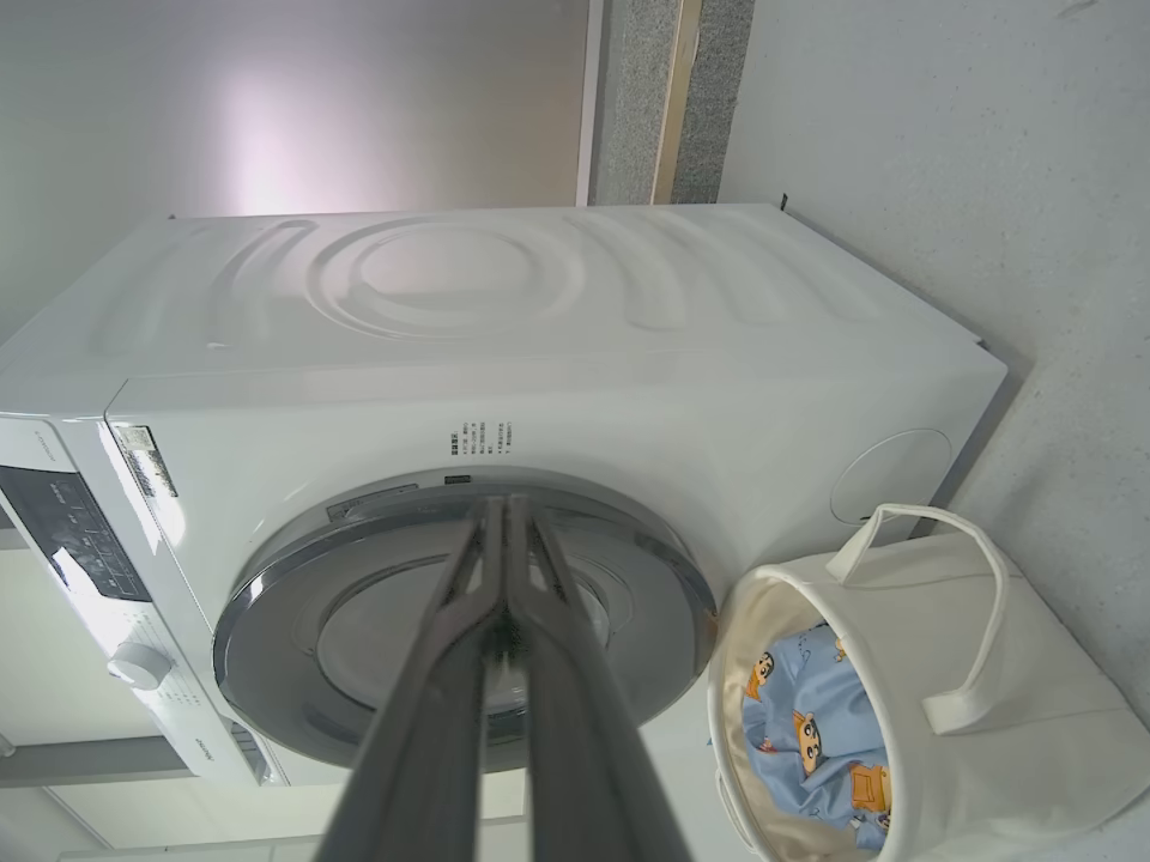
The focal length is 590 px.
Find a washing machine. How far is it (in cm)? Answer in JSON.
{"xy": [296, 378], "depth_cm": 44.8}
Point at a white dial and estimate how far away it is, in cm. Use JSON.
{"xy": [135, 662], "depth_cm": 58.0}
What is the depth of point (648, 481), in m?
0.500
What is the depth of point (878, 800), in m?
0.438
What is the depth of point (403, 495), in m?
0.460
